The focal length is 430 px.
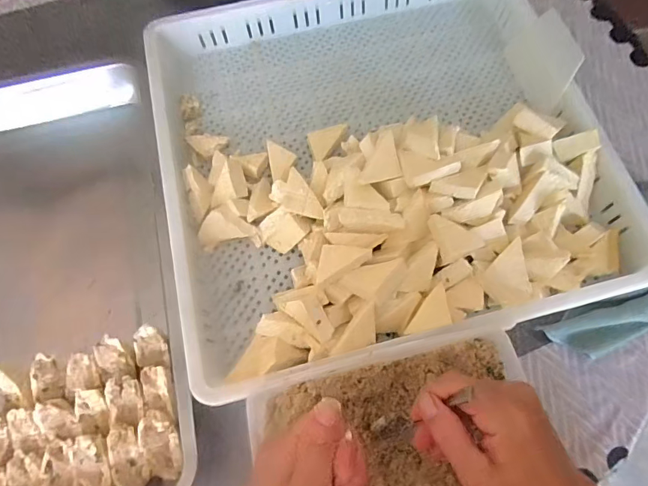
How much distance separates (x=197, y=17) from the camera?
1.850 ft

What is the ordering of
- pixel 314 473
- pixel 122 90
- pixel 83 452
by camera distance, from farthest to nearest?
1. pixel 122 90
2. pixel 83 452
3. pixel 314 473

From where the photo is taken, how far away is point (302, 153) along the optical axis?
52.2 cm

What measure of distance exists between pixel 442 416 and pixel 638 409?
0.847ft

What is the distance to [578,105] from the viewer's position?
0.474 metres

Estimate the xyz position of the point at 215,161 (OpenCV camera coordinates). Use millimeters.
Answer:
(-122, -91, 504)

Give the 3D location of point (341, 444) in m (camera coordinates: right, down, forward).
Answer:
(0.011, 0.126, 0.265)

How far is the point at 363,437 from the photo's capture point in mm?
363

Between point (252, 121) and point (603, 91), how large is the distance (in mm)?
441

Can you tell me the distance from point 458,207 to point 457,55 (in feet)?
0.837

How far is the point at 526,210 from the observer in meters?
0.435

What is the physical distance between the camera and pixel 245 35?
58.5 centimetres

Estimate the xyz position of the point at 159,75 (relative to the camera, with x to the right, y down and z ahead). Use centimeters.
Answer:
(-18.9, -19.3, 52.2)

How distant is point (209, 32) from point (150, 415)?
1.513ft

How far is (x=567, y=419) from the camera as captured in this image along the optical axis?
388 mm

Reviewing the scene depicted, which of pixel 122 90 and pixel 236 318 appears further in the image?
pixel 122 90

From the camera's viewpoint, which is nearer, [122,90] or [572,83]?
[572,83]

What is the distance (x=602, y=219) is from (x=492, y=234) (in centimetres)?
14.5

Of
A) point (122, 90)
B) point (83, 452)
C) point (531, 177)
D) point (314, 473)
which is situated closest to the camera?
point (314, 473)

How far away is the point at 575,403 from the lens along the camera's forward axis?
0.391m

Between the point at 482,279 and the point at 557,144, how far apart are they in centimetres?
17.9

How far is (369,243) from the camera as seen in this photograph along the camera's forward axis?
0.418 meters

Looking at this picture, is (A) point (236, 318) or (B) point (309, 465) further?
(A) point (236, 318)
